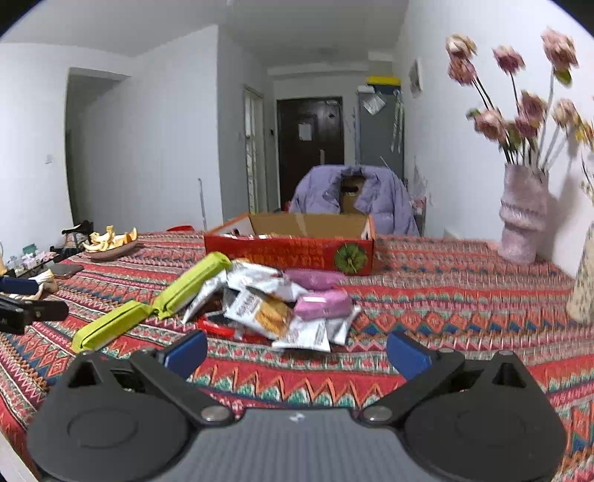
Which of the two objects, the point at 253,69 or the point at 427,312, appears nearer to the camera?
the point at 427,312

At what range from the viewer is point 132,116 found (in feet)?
8.691

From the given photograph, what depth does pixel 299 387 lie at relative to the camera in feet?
0.811

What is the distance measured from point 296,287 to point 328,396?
0.534 feet

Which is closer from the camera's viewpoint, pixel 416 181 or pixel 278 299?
pixel 278 299

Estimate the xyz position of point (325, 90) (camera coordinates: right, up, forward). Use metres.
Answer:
(0.464, 3.083, 4.071)

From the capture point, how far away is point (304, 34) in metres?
2.573

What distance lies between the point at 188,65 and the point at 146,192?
1661 mm

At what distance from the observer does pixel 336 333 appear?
0.318m

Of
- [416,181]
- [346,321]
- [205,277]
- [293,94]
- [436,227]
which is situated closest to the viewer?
[346,321]

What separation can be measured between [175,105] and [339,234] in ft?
9.778

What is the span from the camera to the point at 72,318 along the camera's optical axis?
0.350 metres

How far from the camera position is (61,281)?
494 mm

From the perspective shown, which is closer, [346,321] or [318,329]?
[318,329]

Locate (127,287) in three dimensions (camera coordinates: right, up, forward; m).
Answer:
(-0.334, -0.039, 0.465)

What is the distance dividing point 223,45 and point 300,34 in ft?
3.313

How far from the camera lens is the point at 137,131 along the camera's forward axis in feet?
8.908

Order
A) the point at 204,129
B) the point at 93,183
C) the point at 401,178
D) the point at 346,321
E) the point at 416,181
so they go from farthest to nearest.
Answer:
the point at 93,183 > the point at 401,178 > the point at 204,129 > the point at 416,181 > the point at 346,321

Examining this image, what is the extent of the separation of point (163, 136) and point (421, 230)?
291.8 centimetres

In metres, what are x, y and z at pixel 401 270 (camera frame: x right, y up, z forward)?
(0.197, -0.004, 0.504)

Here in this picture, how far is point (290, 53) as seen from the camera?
322.7 centimetres

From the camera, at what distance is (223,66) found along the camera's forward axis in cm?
244.6

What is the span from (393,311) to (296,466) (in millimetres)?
356
